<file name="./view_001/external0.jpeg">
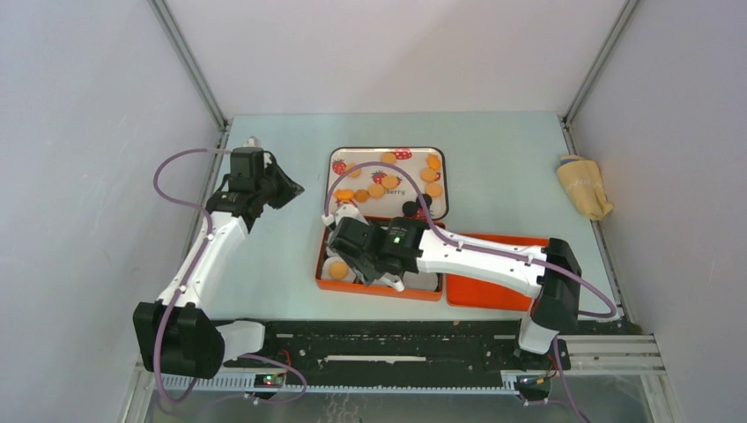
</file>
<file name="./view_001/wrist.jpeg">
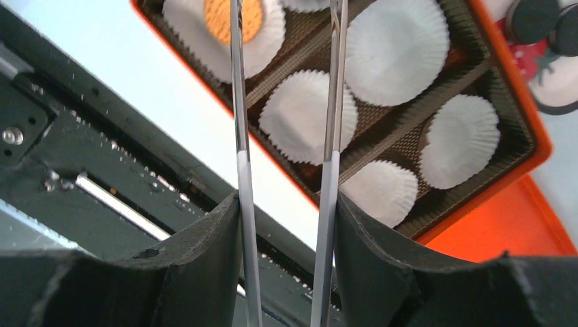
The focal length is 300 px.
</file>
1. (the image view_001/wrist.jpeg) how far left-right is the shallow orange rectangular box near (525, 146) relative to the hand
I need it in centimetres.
22.5 cm to the right
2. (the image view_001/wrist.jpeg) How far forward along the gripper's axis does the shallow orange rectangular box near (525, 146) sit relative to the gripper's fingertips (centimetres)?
Roughly 10.5 cm
